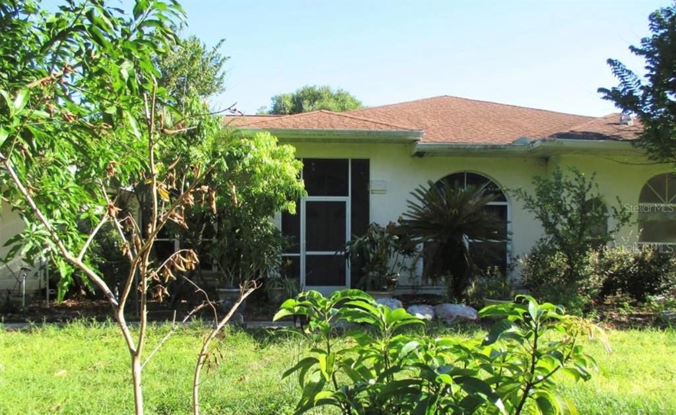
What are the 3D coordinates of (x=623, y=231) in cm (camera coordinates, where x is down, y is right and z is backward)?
(53, 637, -1221)

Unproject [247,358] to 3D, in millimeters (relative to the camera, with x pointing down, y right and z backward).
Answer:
(1802, -1082, -6523)

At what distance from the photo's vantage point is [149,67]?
3141 millimetres

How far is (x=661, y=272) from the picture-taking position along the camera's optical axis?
35.6ft

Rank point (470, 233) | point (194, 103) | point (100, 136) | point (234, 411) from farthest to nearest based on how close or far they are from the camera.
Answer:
point (470, 233), point (194, 103), point (234, 411), point (100, 136)

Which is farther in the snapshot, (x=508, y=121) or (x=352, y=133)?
(x=508, y=121)

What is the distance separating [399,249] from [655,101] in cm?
594

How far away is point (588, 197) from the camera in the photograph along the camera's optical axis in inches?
476

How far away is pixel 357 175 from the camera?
12.4m

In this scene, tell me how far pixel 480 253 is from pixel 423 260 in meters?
1.43

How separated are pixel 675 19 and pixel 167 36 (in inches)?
439

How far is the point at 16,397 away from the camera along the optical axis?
493cm

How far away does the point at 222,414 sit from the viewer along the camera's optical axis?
450 cm

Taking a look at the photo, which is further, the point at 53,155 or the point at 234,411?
the point at 234,411

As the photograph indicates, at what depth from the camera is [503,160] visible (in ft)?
41.3

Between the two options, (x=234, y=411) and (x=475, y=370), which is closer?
(x=475, y=370)

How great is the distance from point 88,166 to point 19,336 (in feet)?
17.0

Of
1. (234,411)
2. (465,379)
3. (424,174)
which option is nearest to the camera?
(465,379)

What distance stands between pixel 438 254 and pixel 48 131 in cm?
799

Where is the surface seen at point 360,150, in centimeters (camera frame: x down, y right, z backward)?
(-128, 51, -1232)

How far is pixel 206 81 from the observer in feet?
74.7

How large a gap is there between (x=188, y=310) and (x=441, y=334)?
16.2ft

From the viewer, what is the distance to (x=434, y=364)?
2.65 metres
